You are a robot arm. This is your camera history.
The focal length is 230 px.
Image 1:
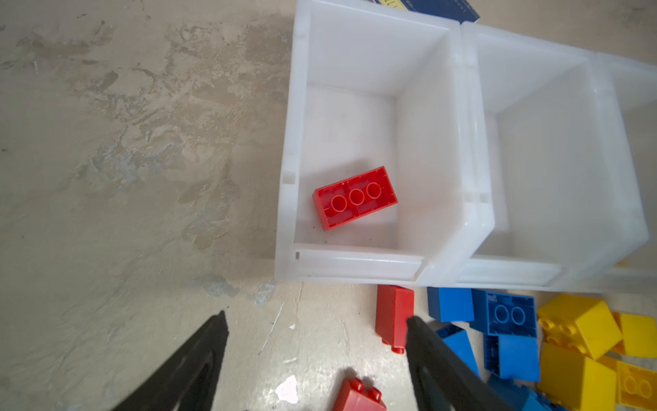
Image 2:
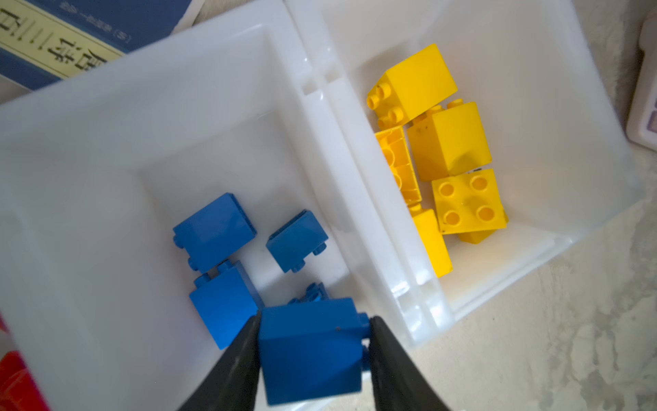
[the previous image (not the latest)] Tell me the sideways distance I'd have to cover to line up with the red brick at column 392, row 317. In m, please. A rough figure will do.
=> About 0.06 m right.
